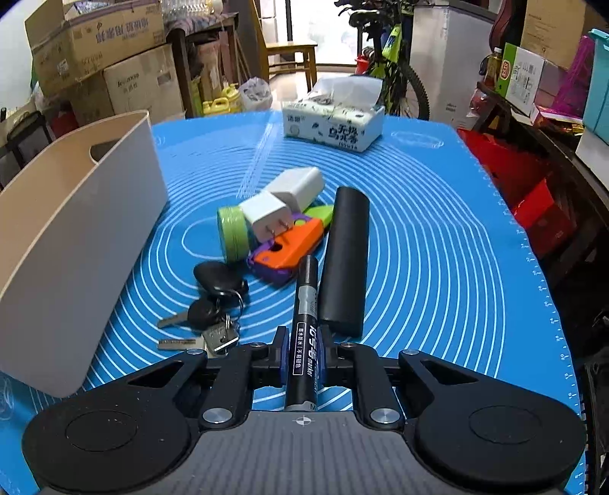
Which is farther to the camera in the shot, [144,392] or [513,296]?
[513,296]

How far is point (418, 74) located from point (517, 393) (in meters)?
1.743

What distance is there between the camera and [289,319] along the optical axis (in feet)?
0.697

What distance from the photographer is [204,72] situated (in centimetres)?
115.2

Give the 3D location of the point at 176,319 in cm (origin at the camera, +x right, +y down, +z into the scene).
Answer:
(-10.4, 4.1, 21.2)

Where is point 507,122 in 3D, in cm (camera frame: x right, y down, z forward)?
(79.0, -57.0, 78.7)

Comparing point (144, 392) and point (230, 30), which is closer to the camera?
point (144, 392)

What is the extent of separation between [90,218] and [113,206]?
0.032 meters

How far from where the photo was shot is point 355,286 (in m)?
0.201

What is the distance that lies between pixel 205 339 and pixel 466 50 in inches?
54.79

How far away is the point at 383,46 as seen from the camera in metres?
0.754

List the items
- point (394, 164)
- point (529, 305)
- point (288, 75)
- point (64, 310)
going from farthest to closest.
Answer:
point (288, 75)
point (394, 164)
point (529, 305)
point (64, 310)

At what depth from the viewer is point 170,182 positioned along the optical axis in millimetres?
345

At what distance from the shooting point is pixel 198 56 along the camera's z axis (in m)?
1.043

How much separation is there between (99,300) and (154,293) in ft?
0.178

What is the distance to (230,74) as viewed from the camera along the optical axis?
1.456 m

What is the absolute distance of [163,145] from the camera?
1.405ft

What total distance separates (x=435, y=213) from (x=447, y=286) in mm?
100

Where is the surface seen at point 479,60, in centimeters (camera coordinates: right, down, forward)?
(76.1, -90.5, 80.8)

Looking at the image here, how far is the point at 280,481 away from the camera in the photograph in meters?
0.039

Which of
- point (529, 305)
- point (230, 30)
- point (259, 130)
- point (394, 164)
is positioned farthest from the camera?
point (230, 30)

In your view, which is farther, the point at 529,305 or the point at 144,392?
the point at 529,305

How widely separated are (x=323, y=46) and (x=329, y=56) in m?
0.133
